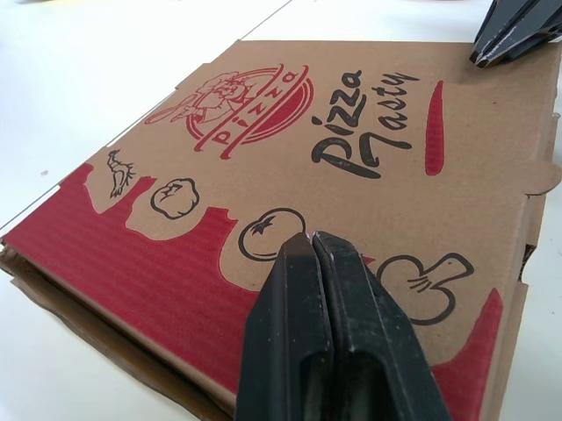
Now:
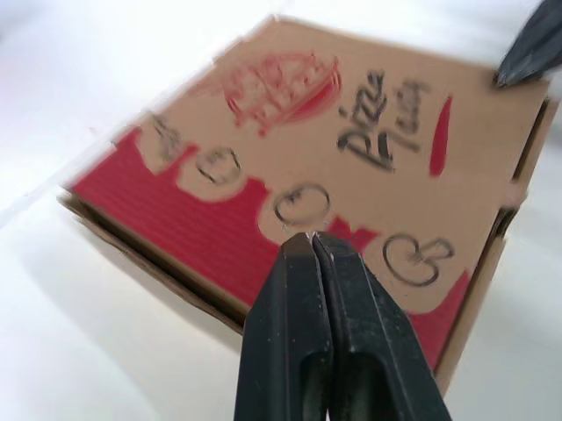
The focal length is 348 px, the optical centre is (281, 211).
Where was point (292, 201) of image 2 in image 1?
[261, 231]
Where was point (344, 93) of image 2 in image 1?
[317, 100]
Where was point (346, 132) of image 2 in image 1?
[321, 141]
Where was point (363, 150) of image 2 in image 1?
[343, 158]
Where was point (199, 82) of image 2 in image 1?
[158, 111]
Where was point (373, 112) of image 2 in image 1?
[351, 115]
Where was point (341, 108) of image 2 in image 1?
[314, 116]
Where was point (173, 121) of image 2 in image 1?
[127, 153]
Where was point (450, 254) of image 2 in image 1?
[468, 271]
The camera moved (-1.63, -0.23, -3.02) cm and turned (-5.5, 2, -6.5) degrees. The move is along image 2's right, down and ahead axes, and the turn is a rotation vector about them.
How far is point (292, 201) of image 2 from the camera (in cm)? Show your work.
Same point in image 1: (261, 231)
Lens distortion: small
With the camera's turn undone = (261, 231) rotated by (5.5, -2, 6.5) degrees = (249, 195)
Shift in x = 249 - 292 = -43 px
Pixels from centre = 249 - 281 = -32 px
Depth = (focal length * move right - pixels from centre * move ahead) / shift = (348 * (-1.63) - (-32) * (-3.02)) / (-43) = (-567.24 - 96.64) / (-43) = -663.88 / (-43) = 15.4 cm
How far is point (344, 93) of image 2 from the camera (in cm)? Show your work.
Same point in image 1: (317, 100)
Lens distortion: small
With the camera's turn undone = (317, 100) rotated by (5.5, -2, 6.5) degrees = (320, 67)
Shift in y = 67 - 93 = -26 px
Pixels from centre = 67 - 211 = -144 px
Depth = (focal length * move down - pixels from centre * move ahead) / shift = (348 * (-0.23) - (-144) * (-3.02)) / (-26) = (-80.04 - 434.88) / (-26) = -514.92 / (-26) = 19.8 cm
